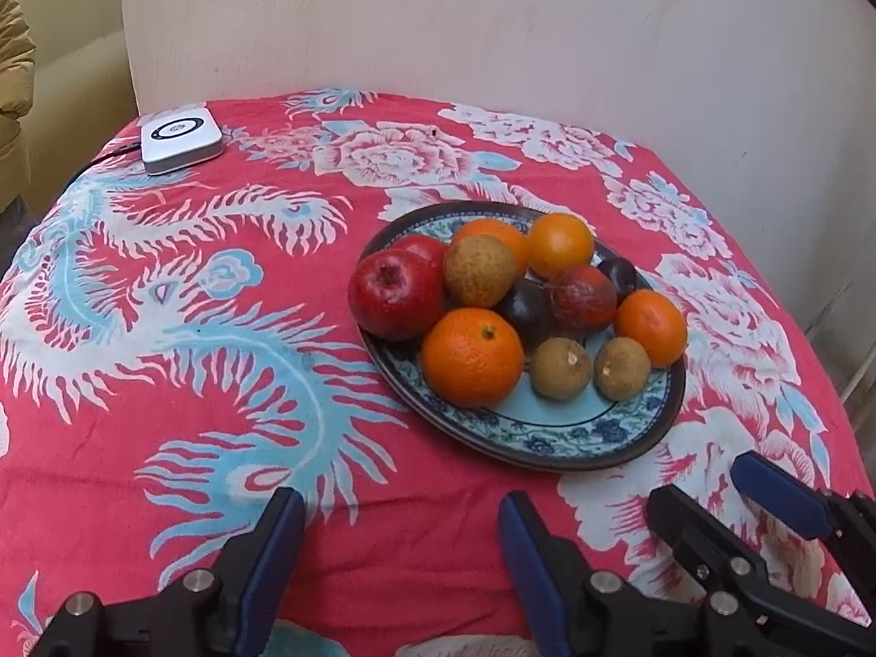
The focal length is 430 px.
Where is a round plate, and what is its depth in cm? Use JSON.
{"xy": [562, 432], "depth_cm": 14.5}
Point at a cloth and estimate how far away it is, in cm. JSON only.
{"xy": [140, 345], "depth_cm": 15.3}
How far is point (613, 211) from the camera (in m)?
0.260
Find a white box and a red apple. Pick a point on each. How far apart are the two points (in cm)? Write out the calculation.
White box: at (181, 137), depth ≈ 23.6 cm
Red apple: at (396, 293), depth ≈ 12.8 cm
Gap across the image ≈ 21.5 cm
Depth gap = 23.6 − 12.8 = 10.8 cm
Distance = √(gap across the image² + depth gap²) = √(21.5² + 10.8²) = 24.1 cm
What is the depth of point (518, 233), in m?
0.166
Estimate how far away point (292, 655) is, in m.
0.099
